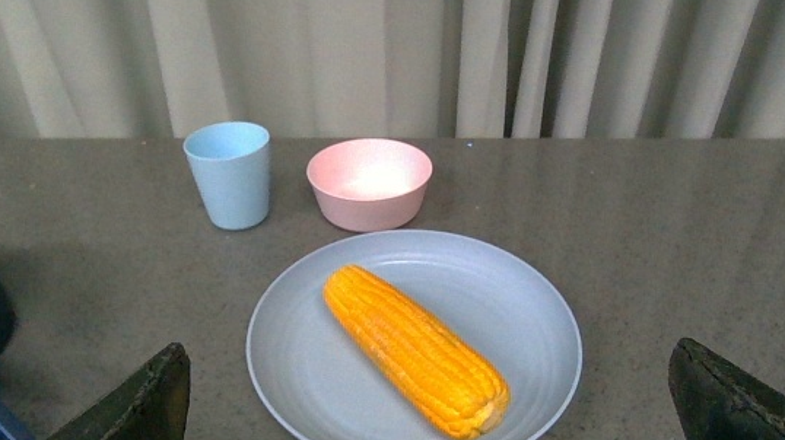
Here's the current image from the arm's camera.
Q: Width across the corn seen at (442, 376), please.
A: about 4.8 cm
